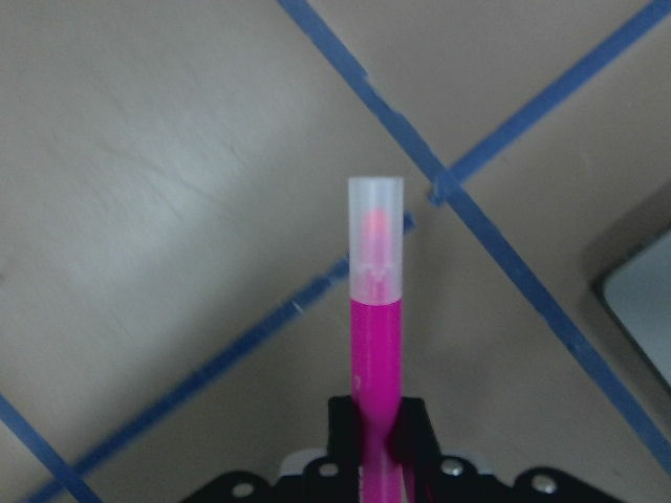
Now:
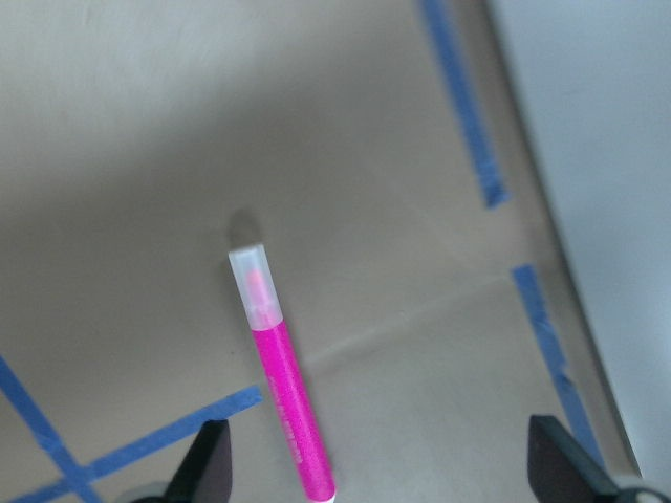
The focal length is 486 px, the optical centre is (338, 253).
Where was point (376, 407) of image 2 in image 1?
out of view
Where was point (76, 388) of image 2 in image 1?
out of view
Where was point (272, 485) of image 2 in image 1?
out of view
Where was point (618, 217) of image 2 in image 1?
out of view
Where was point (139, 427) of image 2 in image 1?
out of view
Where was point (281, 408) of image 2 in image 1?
out of view
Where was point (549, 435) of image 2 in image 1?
on the gripper
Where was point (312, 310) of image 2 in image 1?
out of view
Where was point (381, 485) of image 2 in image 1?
out of view
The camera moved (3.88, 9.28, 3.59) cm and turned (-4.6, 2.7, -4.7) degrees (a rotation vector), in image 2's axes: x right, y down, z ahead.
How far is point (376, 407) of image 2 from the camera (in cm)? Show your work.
Match in image 1: out of view, so can't triangulate
Estimated depth ≈ 24.3 cm
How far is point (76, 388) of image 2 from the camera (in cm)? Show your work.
Match in image 1: out of view, so can't triangulate
Estimated depth ≈ 23.0 cm
